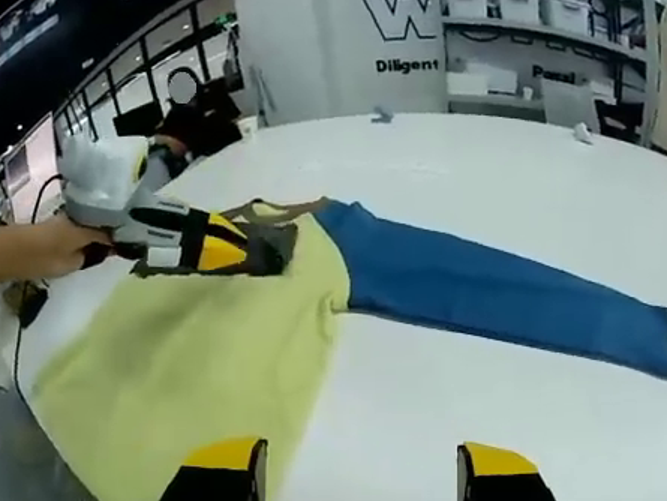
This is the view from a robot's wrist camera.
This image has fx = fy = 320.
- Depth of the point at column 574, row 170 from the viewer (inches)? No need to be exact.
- About 19 inches from the camera.
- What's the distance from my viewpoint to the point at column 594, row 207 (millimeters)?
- Estimated at 355 millimeters.
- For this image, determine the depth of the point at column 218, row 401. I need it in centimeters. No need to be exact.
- That's 20 centimeters.
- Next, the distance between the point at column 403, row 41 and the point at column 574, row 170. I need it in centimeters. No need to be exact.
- Just about 235 centimeters.
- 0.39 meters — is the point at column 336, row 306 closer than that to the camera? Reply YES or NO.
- YES
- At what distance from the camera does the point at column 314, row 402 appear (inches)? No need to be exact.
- 8 inches from the camera.
